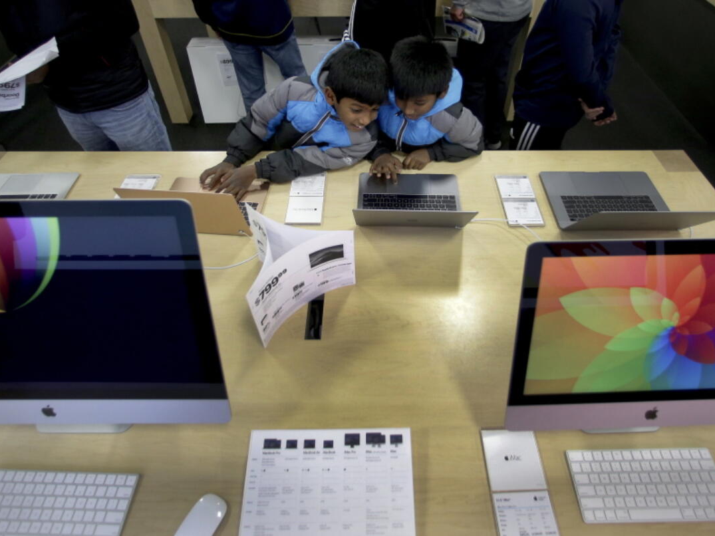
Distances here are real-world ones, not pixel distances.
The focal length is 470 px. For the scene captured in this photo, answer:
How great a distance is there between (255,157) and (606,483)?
1.23 metres

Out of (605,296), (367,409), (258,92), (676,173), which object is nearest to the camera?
(605,296)

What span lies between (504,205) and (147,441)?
1028mm

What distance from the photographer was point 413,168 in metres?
1.40

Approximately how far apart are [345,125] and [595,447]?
40.2 inches

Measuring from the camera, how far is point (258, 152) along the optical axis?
1479 mm

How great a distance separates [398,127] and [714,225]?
2.85ft

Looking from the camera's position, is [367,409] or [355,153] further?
[355,153]

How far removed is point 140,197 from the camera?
1054 mm

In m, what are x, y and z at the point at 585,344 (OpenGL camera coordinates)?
(0.33, -0.11, -0.68)

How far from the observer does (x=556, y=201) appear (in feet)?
4.21

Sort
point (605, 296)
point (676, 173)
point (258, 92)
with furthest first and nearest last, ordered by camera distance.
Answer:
point (258, 92), point (676, 173), point (605, 296)

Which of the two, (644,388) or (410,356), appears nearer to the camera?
(644,388)

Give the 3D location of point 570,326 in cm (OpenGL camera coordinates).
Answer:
(30, -8, -67)

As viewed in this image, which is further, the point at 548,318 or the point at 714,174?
the point at 714,174

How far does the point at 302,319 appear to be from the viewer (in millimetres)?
1024

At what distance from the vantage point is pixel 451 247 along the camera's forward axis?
46.7 inches

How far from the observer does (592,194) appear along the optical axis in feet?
4.28

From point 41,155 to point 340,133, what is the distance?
975mm

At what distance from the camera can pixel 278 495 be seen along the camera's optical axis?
739mm

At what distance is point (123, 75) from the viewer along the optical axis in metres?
1.54

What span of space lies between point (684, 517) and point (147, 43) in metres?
2.94

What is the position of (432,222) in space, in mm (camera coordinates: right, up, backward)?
(190, 116, -1190)
